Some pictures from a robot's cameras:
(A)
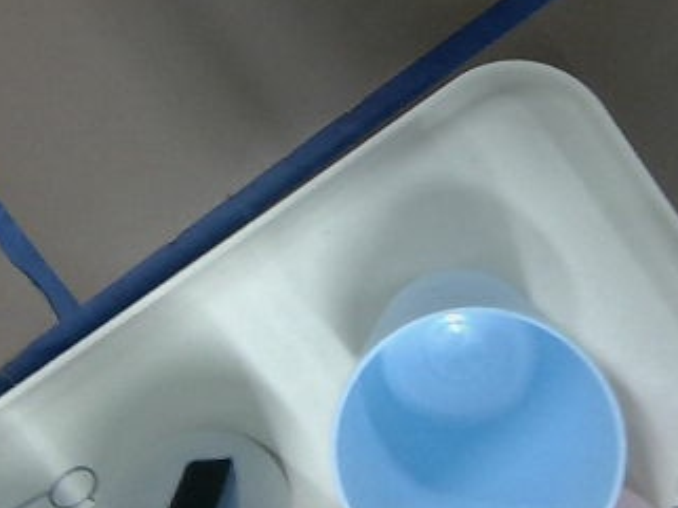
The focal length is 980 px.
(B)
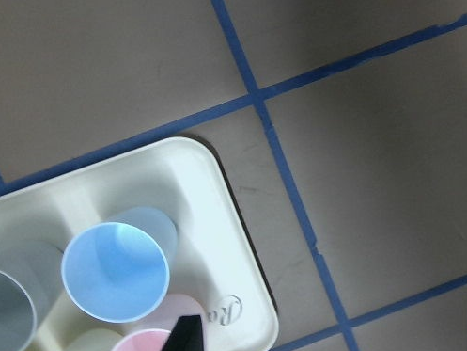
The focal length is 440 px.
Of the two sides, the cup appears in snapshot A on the right.
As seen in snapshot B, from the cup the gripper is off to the right.
